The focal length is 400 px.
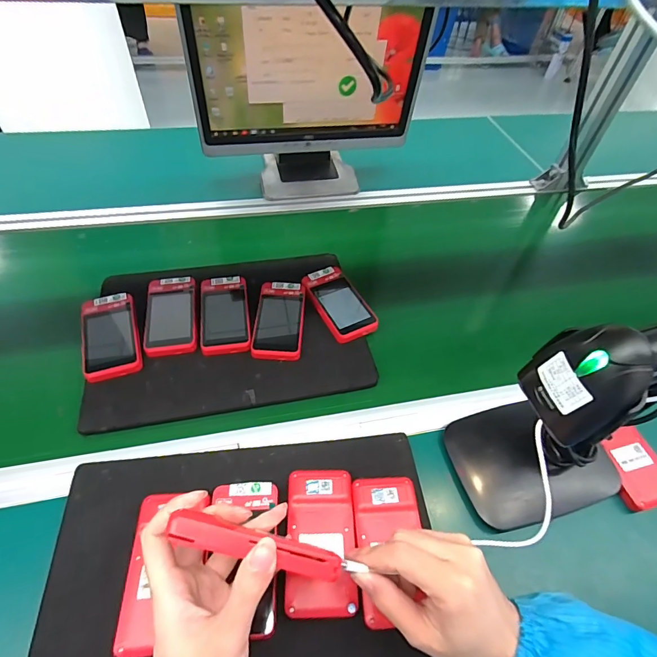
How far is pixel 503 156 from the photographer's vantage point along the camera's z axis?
0.938 meters

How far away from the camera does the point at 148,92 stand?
6.650 ft

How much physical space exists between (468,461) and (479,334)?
0.723m

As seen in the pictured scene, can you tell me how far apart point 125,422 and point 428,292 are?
82.4 centimetres

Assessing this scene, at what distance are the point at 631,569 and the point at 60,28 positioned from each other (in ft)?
7.467

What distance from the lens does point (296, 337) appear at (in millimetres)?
513

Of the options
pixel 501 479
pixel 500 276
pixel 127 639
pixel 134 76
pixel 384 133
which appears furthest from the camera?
pixel 134 76

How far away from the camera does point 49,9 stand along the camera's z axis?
1508 millimetres

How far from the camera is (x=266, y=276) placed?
0.607 metres

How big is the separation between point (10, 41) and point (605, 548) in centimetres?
220.2

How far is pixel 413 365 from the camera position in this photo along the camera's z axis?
1.135 metres

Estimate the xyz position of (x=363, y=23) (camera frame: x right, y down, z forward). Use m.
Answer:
(0.052, -0.448, 0.589)

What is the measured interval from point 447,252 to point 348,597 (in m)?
0.824

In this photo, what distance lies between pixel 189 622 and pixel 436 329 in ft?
3.157

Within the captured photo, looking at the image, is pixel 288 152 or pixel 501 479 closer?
pixel 501 479

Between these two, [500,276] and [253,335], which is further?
[500,276]

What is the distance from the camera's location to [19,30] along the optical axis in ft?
4.828

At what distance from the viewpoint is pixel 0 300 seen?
1482 millimetres

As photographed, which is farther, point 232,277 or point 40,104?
point 40,104

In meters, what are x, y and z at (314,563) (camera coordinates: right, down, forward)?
(-0.010, 0.157, 0.269)

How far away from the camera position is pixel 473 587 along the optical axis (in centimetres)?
27.0

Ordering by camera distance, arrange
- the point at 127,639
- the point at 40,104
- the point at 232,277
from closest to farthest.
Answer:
the point at 127,639 → the point at 232,277 → the point at 40,104

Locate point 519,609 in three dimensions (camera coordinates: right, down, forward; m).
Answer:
(0.150, 0.221, 0.315)
